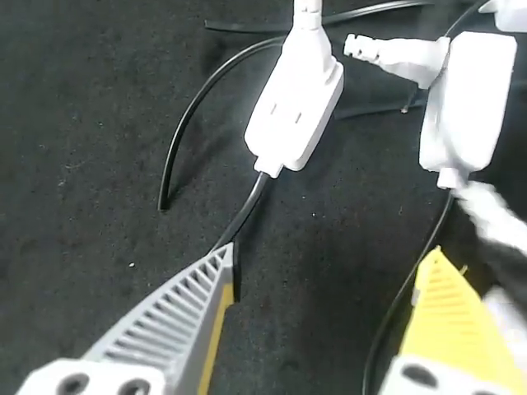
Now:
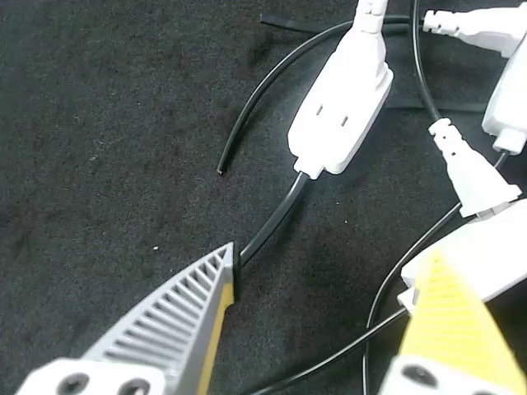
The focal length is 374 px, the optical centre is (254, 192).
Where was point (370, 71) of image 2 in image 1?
[316, 67]
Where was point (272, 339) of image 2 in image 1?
[254, 340]
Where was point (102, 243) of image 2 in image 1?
[79, 266]
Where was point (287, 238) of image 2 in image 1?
[259, 238]
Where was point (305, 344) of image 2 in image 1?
[287, 340]
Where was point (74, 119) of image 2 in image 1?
[39, 147]
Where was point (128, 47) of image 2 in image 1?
[85, 69]
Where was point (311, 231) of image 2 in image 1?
[281, 228]
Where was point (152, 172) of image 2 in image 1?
[121, 190]
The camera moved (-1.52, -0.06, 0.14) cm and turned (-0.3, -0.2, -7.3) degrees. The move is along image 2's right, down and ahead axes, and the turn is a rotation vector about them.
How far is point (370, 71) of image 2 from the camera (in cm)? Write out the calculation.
Match in image 1: (316, 67)
Lens distortion: small
Without the rotation = (316, 67) rotated by (0.3, 0.2, 7.3) degrees = (333, 74)
Shift in x = 333 - 370 = -37 px
Pixels from centre = 333 - 254 = 79 px
Depth = (focal length * move right - pixels from centre * move ahead) / shift = (374 * (-1.52) - 79 * 0.14) / (-37) = (-568.48 - 11.06) / (-37) = -579.54 / (-37) = 15.7 cm
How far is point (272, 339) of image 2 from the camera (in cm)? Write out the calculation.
Match in image 1: (254, 340)
Lens distortion: small
Without the rotation = (254, 340) rotated by (0.3, 0.2, 7.3) degrees = (237, 337)
Shift in x = 237 - 272 = -35 px
Pixels from centre = 237 - 254 = -17 px
Depth = (focal length * move right - pixels from centre * move ahead) / shift = (374 * (-1.52) - (-17) * 0.14) / (-35) = (-568.48 - (-2.38)) / (-35) = -566.1 / (-35) = 16.2 cm
